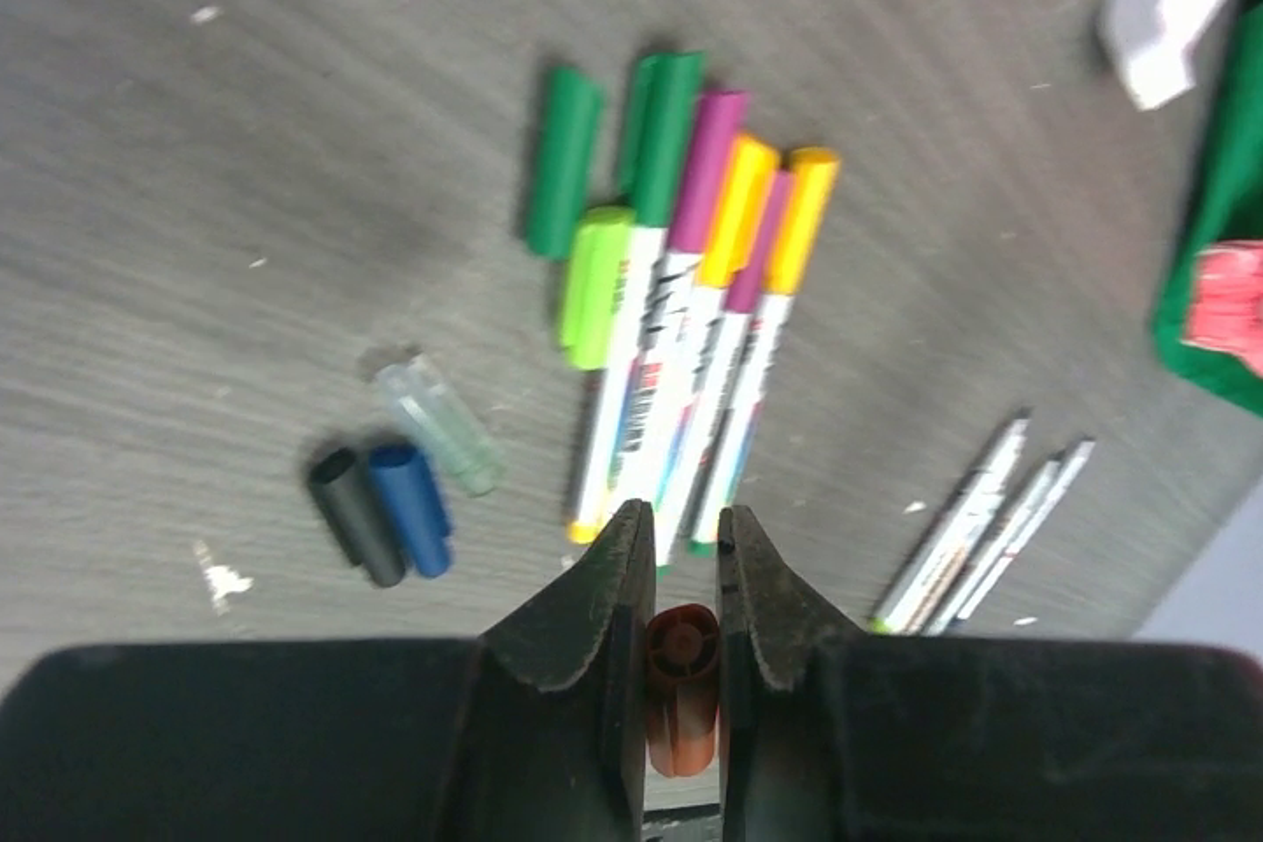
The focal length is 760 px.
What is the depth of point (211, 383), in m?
0.161
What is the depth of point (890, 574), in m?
0.378
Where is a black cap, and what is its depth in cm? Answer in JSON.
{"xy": [342, 490], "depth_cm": 17.9}
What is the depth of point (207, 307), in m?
0.154
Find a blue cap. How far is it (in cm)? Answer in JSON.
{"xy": [399, 465], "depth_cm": 18.4}
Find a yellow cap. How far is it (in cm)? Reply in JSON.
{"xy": [813, 162], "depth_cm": 20.7}
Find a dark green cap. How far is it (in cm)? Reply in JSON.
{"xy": [574, 97], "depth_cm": 16.3}
